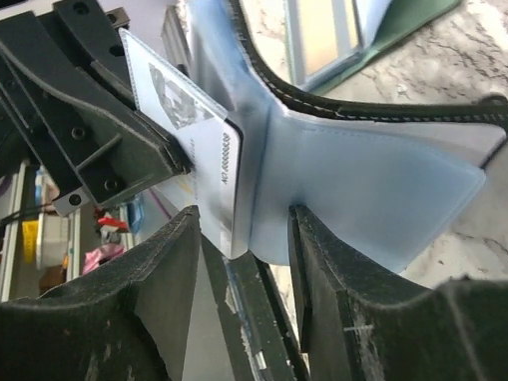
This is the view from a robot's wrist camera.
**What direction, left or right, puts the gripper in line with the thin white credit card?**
Left.

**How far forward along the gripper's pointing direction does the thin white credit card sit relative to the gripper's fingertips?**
0.016 m.

